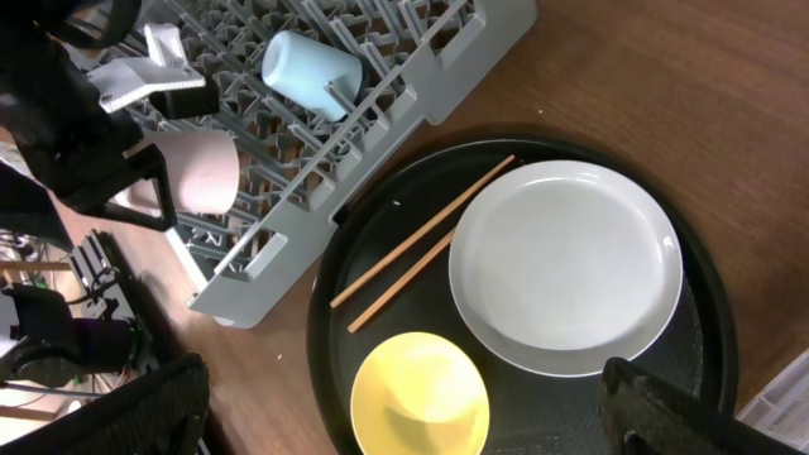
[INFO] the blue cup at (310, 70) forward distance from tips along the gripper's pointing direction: 36.5 cm
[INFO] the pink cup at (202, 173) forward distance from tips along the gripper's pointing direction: 23.8 cm
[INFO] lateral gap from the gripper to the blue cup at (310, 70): left by 9.3 cm
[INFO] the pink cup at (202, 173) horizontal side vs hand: left
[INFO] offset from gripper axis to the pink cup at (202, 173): left by 15.8 cm / down by 2.5 cm
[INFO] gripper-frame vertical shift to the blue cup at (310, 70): up by 4.4 cm
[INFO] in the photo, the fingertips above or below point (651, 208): below
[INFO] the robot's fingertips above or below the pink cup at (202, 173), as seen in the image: below
